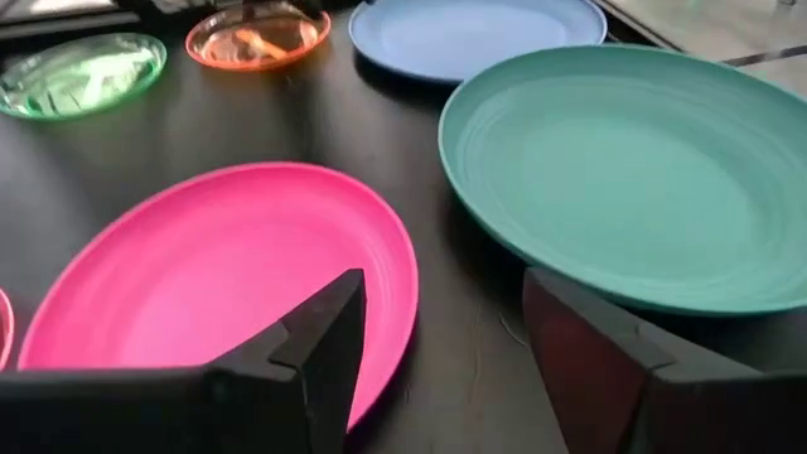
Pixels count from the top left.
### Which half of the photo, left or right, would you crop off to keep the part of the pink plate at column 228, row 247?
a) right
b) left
a

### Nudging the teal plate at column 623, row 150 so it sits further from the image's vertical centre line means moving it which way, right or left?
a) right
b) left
a

